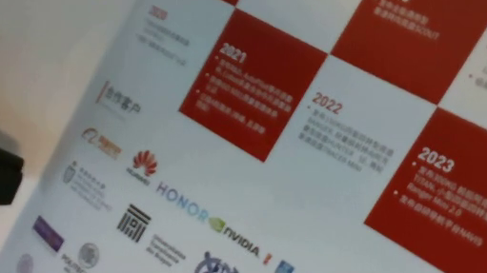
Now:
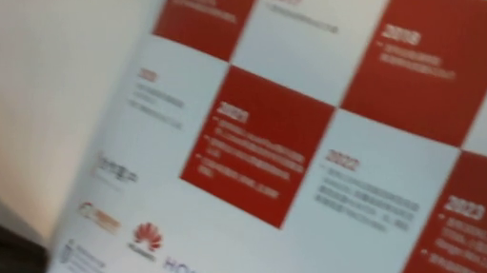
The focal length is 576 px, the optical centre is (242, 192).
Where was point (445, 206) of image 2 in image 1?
[418, 156]
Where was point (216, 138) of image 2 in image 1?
[216, 76]
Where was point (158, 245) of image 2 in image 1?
[153, 171]
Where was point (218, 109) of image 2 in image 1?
[220, 50]
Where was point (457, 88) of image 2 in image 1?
[440, 47]
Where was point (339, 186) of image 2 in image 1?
[324, 129]
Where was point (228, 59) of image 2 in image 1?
[234, 3]
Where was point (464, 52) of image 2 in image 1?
[450, 14]
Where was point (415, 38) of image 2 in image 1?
out of view
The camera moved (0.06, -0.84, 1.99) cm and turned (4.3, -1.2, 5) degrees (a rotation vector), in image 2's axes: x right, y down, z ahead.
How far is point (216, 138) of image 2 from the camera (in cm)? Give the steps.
Match in image 1: (216, 76)
Lens distortion: small
Without the rotation = (216, 76) rotated by (-4.3, 1.2, -5) degrees = (220, 123)
Disparity in y = 123 − 138 = -15 px
Pixels from centre = 123 − 192 = -69 px
Depth = (focal length × move down − pixels from centre × move ahead) ÷ disparity = (576 × (-0.84) − (-69) × 1.99) ÷ (-15) = (-483.84 − (-137.31)) ÷ (-15) = -346.53 ÷ (-15) = 23.1 cm
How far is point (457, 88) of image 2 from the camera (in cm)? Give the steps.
Match in image 1: (440, 47)
Lens distortion: small
Without the rotation = (440, 47) rotated by (-4.3, 1.2, -5) degrees = (439, 74)
Disparity in x = 439 − 457 = -18 px
Pixels from centre = 439 − 242 = 197 px
Depth = (focal length × move right − pixels from centre × move ahead) ÷ disparity = (576 × 0.06 − 197 × 1.99) ÷ (-18) = (34.56 − 392.03) ÷ (-18) = -357.47 ÷ (-18) = 19.9 cm
